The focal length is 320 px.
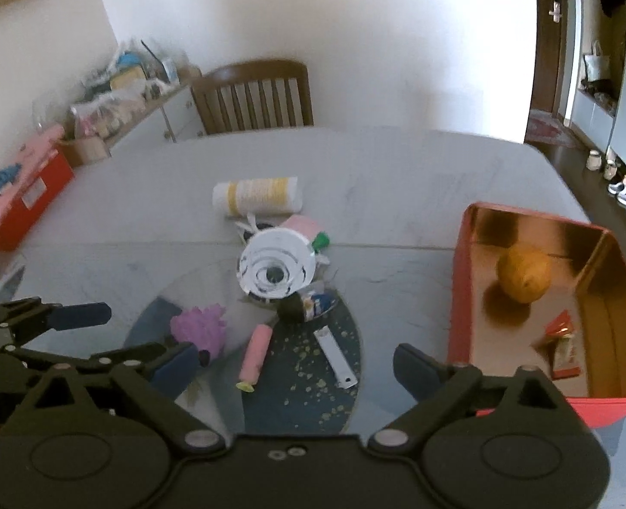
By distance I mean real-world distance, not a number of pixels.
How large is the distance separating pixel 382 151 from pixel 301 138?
0.480ft

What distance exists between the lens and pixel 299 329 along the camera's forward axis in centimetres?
27.8

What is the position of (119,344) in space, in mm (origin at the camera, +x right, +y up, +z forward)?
(-205, -94, 287)

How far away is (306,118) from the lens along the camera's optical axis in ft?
3.501

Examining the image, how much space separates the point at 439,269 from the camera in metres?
0.302

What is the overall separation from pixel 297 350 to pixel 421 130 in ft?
1.409

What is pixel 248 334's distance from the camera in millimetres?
281

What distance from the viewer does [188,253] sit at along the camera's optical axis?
14.51 inches

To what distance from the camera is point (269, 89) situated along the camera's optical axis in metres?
1.048

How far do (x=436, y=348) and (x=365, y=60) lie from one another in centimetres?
105.1

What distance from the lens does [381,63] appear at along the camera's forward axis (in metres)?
0.966

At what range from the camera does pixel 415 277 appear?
0.299 m

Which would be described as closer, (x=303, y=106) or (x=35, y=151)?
(x=35, y=151)

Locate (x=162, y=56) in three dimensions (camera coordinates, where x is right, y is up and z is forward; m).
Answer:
(-0.585, 0.799, 0.994)

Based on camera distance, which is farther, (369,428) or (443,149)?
(443,149)

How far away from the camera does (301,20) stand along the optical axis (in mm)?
884

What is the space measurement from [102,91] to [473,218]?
111.3 cm

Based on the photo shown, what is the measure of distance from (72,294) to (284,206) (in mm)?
323

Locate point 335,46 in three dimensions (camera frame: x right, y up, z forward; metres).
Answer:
(0.087, 0.726, 0.948)

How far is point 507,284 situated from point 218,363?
26.1cm

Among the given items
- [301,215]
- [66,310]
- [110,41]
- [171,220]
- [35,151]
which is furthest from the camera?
[110,41]

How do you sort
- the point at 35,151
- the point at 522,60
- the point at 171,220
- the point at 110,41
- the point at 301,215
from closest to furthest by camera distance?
the point at 301,215 < the point at 171,220 < the point at 35,151 < the point at 522,60 < the point at 110,41
